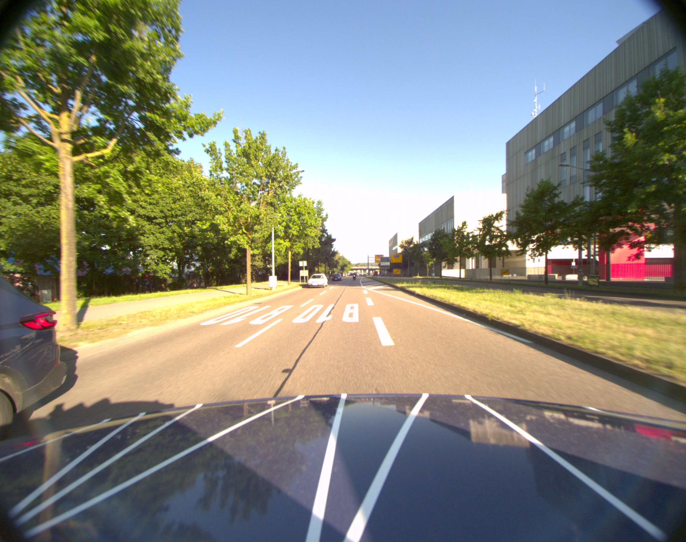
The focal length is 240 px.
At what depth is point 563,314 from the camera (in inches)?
297

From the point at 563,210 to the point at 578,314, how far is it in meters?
22.2

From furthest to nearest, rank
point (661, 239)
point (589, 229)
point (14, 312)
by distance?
point (589, 229)
point (661, 239)
point (14, 312)

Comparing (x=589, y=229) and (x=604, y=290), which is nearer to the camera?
(x=589, y=229)

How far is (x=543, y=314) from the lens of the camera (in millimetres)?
7504

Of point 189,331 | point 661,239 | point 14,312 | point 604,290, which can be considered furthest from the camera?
point 604,290

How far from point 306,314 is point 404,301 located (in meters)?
5.61

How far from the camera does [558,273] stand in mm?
30819

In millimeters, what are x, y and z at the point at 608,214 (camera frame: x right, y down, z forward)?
(17898, -4039, 16359)

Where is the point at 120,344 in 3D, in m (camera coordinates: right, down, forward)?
(-5.30, 1.67, 5.71)

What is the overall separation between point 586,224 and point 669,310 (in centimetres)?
1128

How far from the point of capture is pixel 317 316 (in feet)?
30.0

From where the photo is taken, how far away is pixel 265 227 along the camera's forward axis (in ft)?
50.5

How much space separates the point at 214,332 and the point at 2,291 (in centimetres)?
501

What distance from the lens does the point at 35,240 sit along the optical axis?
14325 millimetres

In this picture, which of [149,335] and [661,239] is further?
[661,239]

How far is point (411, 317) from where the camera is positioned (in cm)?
847

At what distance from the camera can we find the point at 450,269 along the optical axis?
216 ft

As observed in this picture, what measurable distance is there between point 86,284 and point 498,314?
78.4ft

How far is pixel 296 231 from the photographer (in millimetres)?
27335

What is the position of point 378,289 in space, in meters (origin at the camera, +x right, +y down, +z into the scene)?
(3.07, 1.40, 21.94)

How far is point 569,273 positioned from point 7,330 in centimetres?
4062

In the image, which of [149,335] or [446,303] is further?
[446,303]
